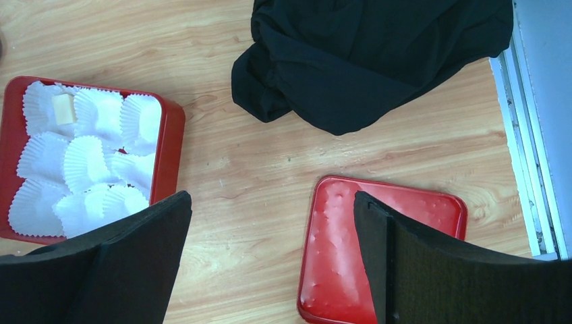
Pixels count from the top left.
1. How far ahead of the fingertips is the black cloth located at column 344, row 57, measured along the gripper's pointing direction?
Approximately 20.7 cm
2. Which way must you shift to be aligned with the red box located at column 15, row 138: left or right?
Left
3. Exercise: find the lateral displacement from the fingertips to the red lid located at column 334, row 295.
7.1 cm right
4. Where is the black cloth located at column 344, row 57 left-right relative to the gripper fingers, and how far?
7.1 cm right
5. The red lid located at column 334, row 295: still ahead of the fingertips after they advance 1.4 cm in the direction they face? Write 1 for yes and 0 for no.
1
6. Compute the distance along the gripper's forward axis from the finger tips to the red box located at column 15, row 138.
Approximately 15.7 cm
